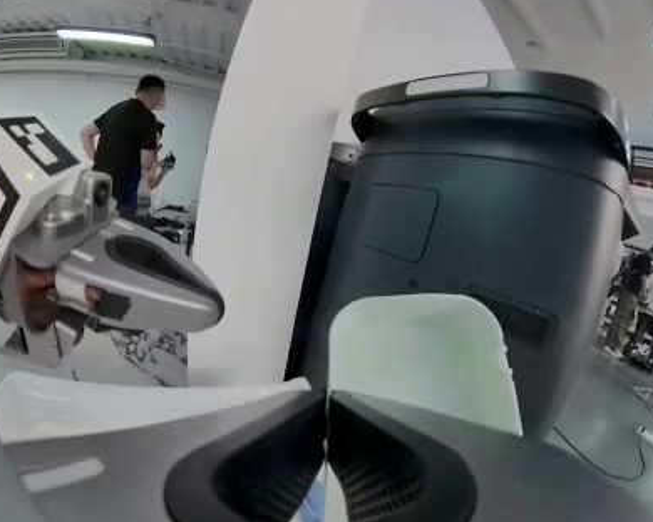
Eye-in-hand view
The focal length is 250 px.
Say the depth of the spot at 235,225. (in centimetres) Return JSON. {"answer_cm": 47.4}
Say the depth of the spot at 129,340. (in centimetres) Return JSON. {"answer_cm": 66.9}
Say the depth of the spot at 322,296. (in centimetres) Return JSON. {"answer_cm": 58.8}
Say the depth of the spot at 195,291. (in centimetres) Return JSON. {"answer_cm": 15.7}
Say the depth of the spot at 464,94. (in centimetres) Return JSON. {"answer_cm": 28.6}
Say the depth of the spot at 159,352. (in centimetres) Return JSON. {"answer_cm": 72.4}
